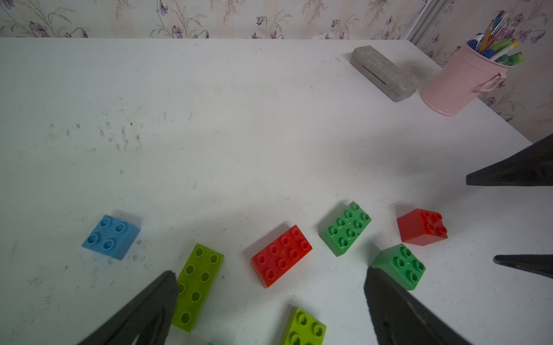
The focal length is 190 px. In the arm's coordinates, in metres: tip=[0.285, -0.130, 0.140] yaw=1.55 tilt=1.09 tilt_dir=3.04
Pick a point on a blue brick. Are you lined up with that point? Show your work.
Blue brick: pixel (114, 234)
Where the gripper would land if lowered vertically: (253, 298)
Error right in the picture ≈ -0.142 m
Error up in the picture ≈ 0.047 m
Picture right, in the arm's axes = (cos(yaw), sin(yaw)) = (cos(1.55), sin(1.55)) = (0.021, 1.000)
Picture up, in the arm's axes = (-sin(yaw), cos(yaw)) = (-1.000, 0.021)
Move = error right × picture right + error up × picture up = -0.142 × (0.021, 1.000) + 0.047 × (-1.000, 0.021) = (-0.050, -0.141) m
New position = tip + move = (0.285, -0.130) + (-0.050, -0.141) = (0.235, -0.271) m
Length of the move = √((-0.050)² + (-0.141)²) = 0.150 m
Lined up (within 0.02 m)? 0.150 ≥ 0.02, so no
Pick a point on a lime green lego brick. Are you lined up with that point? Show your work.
Lime green lego brick: pixel (198, 274)
Where the gripper would land if lowered vertically: (253, 298)
Error right in the picture ≈ -0.055 m
Error up in the picture ≈ 0.016 m
Picture right, in the arm's axes = (cos(yaw), sin(yaw)) = (cos(1.55), sin(1.55)) = (0.021, 1.000)
Picture up, in the arm's axes = (-sin(yaw), cos(yaw)) = (-1.000, 0.021)
Move = error right × picture right + error up × picture up = -0.055 × (0.021, 1.000) + 0.016 × (-1.000, 0.021) = (-0.017, -0.055) m
New position = tip + move = (0.285, -0.130) + (-0.017, -0.055) = (0.268, -0.185) m
Length of the move = √((-0.017)² + (-0.055)²) = 0.058 m
Lined up (within 0.02 m)? 0.058 ≥ 0.02, so no
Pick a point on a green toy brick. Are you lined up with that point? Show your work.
Green toy brick: pixel (342, 233)
Where the gripper would land if lowered vertically: (253, 298)
Error right in the picture ≈ 0.103 m
Error up in the picture ≈ 0.063 m
Picture right, in the arm's axes = (cos(yaw), sin(yaw)) = (cos(1.55), sin(1.55)) = (0.021, 1.000)
Picture up, in the arm's axes = (-sin(yaw), cos(yaw)) = (-1.000, 0.021)
Move = error right × picture right + error up × picture up = 0.103 × (0.021, 1.000) + 0.063 × (-1.000, 0.021) = (-0.061, 0.104) m
New position = tip + move = (0.285, -0.130) + (-0.061, 0.104) = (0.224, -0.026) m
Length of the move = √((-0.061)² + 0.104²) = 0.121 m
Lined up (within 0.02 m)? 0.121 ≥ 0.02, so no
